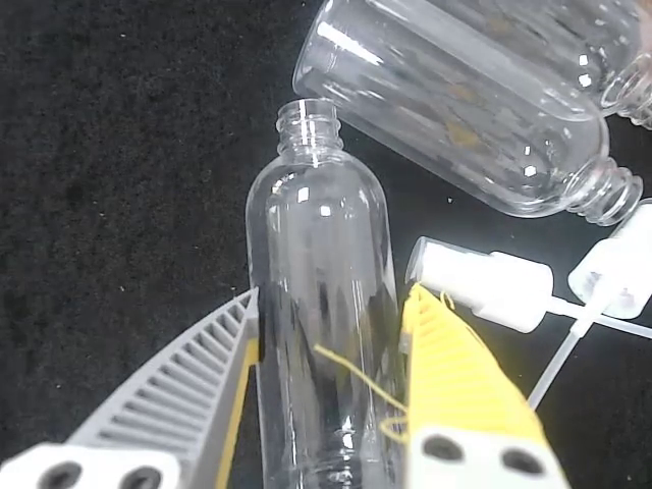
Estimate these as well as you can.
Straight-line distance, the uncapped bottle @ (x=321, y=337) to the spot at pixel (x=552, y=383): 10 centimeters.
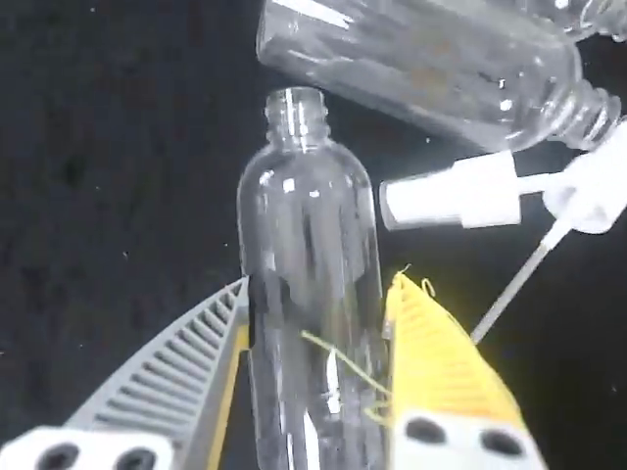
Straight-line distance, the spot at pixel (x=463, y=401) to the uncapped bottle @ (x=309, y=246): 5 centimeters.
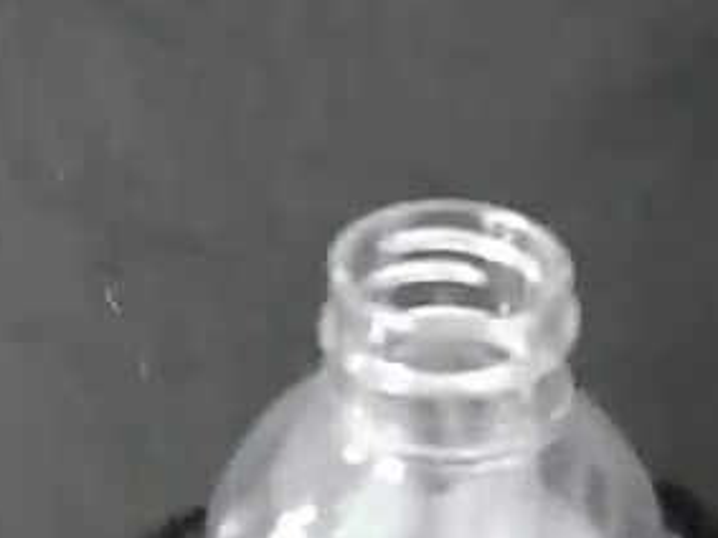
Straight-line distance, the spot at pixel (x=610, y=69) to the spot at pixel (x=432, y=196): 3 centimeters.
